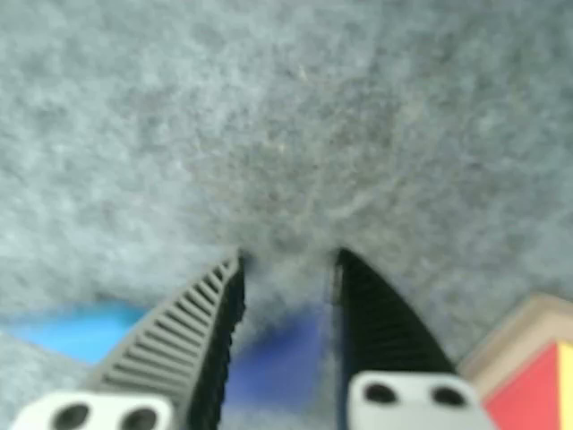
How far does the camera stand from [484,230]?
0.098 metres

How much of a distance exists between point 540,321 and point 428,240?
0.045 m

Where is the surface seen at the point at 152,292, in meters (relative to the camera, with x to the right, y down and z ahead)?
(-0.038, 0.021, 0.115)

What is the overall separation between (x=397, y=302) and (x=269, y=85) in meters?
0.059

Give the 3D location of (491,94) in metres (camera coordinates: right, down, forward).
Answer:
(0.041, -0.025, 0.080)

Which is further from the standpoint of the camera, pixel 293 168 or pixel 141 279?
pixel 141 279

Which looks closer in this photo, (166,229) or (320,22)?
(320,22)

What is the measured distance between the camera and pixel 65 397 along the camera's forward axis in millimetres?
70

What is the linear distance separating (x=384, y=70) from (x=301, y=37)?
17mm

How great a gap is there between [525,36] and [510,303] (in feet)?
0.228

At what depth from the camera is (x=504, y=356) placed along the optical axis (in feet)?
0.402

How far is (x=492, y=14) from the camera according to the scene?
0.073 m

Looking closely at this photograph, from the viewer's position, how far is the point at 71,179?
0.095m

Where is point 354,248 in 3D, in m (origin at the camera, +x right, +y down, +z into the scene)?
(0.018, 0.008, 0.103)

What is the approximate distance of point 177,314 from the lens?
0.094 meters

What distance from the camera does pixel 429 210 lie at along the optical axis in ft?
0.314

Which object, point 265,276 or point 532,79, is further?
point 265,276

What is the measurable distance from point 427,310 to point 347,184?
4.7cm

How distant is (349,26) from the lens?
0.075 meters

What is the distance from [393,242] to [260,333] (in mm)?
50

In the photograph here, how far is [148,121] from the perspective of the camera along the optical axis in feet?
0.284
